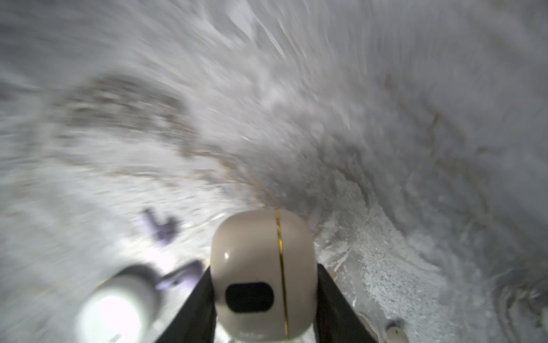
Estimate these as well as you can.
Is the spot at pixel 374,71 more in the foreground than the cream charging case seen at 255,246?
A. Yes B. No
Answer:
B
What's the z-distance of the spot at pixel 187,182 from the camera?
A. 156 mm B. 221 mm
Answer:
A
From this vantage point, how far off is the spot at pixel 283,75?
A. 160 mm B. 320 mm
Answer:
A
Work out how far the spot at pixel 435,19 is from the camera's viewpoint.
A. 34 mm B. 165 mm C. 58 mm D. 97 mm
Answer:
B
